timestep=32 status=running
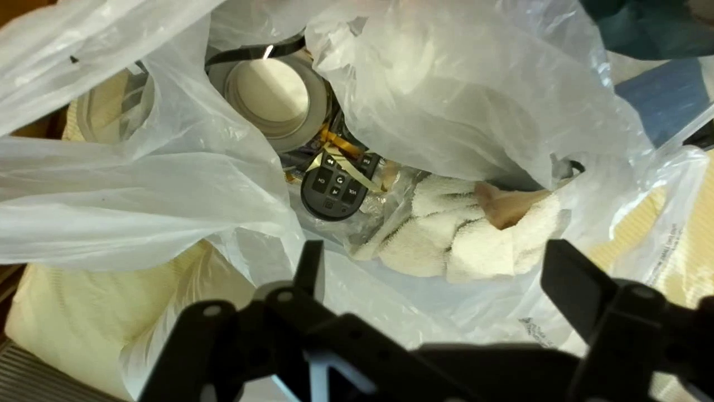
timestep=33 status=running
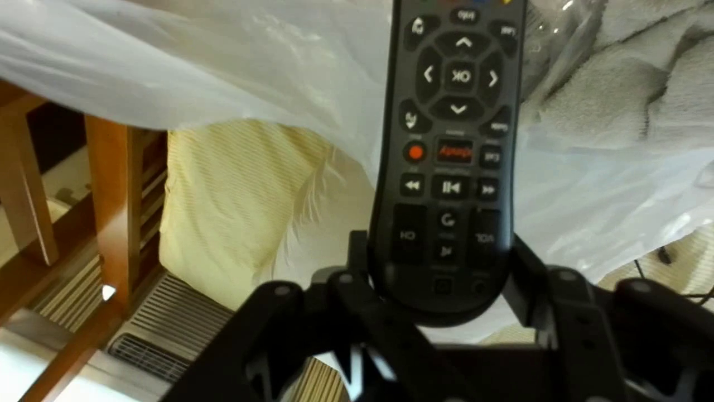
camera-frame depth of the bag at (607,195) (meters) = 0.297
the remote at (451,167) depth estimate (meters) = 0.136
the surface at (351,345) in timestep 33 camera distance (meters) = 0.105
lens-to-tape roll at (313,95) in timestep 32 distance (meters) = 0.284
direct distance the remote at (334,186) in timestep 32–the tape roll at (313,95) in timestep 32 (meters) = 0.074
